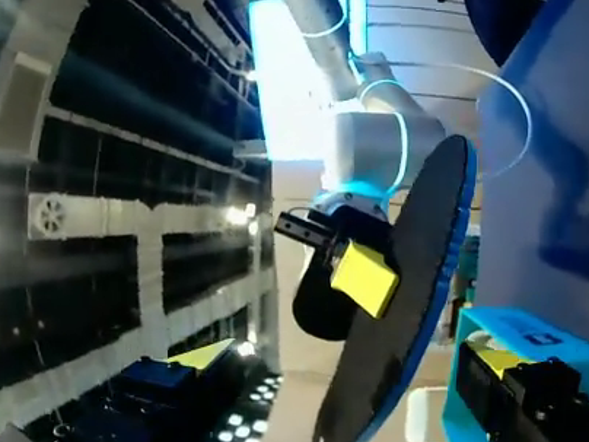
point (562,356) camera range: 0.249m
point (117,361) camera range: 3.607m
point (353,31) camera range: 1.427m
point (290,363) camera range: 2.667m
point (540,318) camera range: 0.429m
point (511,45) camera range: 0.730m
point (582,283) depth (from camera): 0.313m
